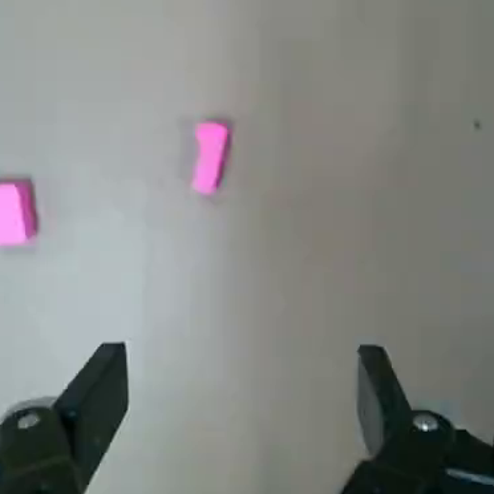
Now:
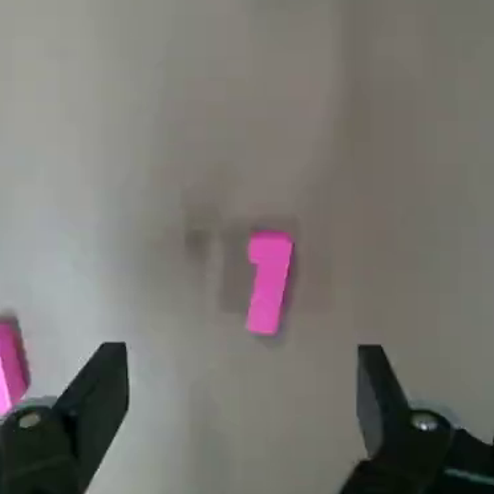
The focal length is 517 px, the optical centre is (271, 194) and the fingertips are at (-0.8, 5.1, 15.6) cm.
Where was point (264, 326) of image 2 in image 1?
[205, 186]
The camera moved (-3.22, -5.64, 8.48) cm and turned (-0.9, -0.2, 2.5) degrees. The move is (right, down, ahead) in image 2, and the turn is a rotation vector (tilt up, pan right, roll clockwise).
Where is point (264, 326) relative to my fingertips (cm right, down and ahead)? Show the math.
Match in image 1: (205, 186)
Lens distortion: small
With the camera's turn undone = (205, 186) rotated by (0.9, 0.2, -2.5) degrees = (206, 181)
Parallax in y = 181 − 326 = -145 px
Pixels from centre = 181 − 194 = -13 px
Depth = (focal length × move down − pixels from centre × move ahead) ÷ parallax = (517 × (-5.64) − (-13) × 8.48) ÷ (-145) = (-2915.88 − (-110.24)) ÷ (-145) = -2805.64 ÷ (-145) = 19.3 cm
Right of the camera = (x − centre x) × depth ÷ focal length = (264 − 271) × 19.3 ÷ 517 = -0.3 cm
Down from the camera = (y − centre y) × depth ÷ focal length = (326 − 194) × 19.3 ÷ 517 = 4.9 cm
Offset = (right, down, depth) − fingertips = (-0.3, 4.9, 19.3) − (-0.8, 5.1, 15.6) = (0.5, -0.2, 3.7) cm
Would closing now pinch that exact spot? no
